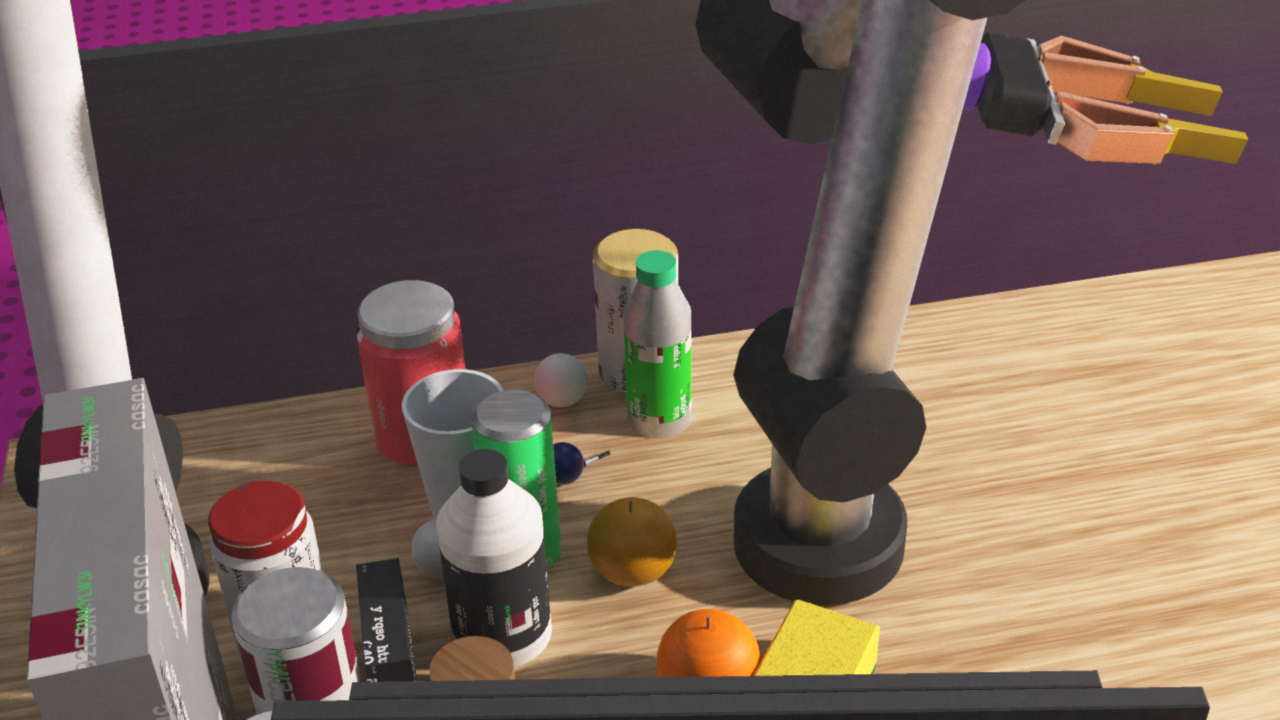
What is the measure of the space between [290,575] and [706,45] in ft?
1.404

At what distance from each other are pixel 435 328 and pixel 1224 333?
2.174ft

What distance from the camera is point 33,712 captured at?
1.019 metres

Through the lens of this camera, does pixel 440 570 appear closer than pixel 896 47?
No

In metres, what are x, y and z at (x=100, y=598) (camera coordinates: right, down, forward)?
(-0.250, 0.111, 0.725)

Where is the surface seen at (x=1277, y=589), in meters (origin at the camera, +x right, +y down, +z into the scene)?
(0.440, 0.158, 1.077)

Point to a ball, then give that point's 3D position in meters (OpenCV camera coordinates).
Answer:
(567, 463), at (-0.054, 0.077, 1.160)

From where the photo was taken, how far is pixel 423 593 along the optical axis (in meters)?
1.095

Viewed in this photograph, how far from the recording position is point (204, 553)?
1132 mm

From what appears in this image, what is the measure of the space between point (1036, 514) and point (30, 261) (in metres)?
0.707

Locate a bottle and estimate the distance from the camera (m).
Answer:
(495, 559), 0.976 m

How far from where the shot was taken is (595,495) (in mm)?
1171

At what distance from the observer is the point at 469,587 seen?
994 millimetres

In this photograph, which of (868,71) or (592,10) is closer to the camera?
(868,71)

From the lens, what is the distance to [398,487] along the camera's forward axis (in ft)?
3.882

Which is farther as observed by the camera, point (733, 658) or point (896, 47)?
point (733, 658)

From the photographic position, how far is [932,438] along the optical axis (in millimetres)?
1213

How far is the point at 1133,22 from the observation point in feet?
4.956

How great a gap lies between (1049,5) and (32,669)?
1.129m
